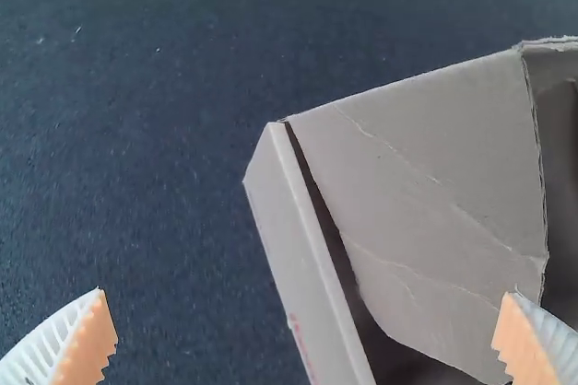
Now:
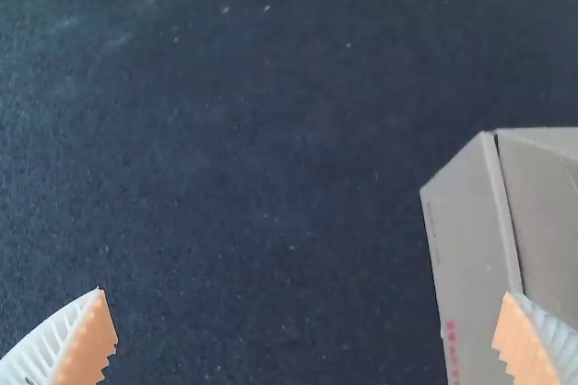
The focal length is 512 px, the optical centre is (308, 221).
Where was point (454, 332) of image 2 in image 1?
[297, 323]
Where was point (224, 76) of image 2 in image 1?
[43, 107]
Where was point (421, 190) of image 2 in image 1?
[243, 180]
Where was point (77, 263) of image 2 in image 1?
out of view
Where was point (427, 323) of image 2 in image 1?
[272, 316]
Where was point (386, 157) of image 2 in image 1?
[203, 155]
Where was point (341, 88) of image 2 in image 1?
[151, 94]
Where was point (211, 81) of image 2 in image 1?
[32, 114]
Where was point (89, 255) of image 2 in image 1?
out of view
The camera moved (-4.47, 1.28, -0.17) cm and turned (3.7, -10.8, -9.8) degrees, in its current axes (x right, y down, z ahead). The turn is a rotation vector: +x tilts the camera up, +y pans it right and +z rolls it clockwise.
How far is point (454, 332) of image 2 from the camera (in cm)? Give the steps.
Same point in image 1: (297, 323)
Lens distortion: too large to triangulate
Estimated depth ~ 25.1 cm
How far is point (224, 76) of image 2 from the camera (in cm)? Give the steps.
Same point in image 1: (43, 107)
Lens distortion: too large to triangulate
Estimated depth ~ 28.5 cm
